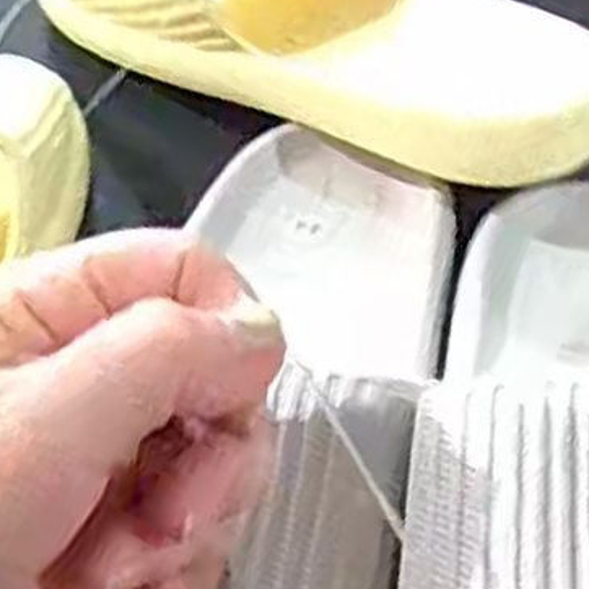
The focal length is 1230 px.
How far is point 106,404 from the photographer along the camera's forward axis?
22.0 cm

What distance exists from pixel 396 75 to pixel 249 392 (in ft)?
0.708

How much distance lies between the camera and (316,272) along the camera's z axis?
0.384 meters

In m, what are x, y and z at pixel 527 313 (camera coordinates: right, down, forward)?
(0.070, 0.006, 0.370)

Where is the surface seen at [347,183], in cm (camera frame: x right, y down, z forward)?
(1.8, -3.8, 42.1)

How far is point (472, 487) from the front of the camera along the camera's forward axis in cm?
26.6

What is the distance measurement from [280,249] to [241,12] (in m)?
0.161

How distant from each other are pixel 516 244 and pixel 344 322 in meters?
0.066

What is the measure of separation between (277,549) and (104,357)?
8.1cm

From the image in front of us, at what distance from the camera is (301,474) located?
286 millimetres

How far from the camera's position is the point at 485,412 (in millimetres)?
274

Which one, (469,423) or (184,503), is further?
(469,423)

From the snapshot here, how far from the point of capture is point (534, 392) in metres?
0.274

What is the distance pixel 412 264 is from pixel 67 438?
0.192m

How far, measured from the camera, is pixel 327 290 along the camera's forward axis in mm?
376

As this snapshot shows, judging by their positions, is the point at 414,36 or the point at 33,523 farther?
the point at 414,36

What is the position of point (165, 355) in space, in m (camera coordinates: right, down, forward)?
(-0.024, 0.011, 0.225)

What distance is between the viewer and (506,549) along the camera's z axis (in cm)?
25.6

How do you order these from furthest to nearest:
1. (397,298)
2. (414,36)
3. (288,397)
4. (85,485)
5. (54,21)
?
(54,21), (414,36), (397,298), (288,397), (85,485)

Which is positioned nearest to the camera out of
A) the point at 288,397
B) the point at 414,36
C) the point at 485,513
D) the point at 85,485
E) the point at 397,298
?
the point at 85,485

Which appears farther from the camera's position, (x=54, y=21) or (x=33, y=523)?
(x=54, y=21)

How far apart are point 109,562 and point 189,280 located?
59 millimetres

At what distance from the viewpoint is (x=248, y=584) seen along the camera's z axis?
0.913ft
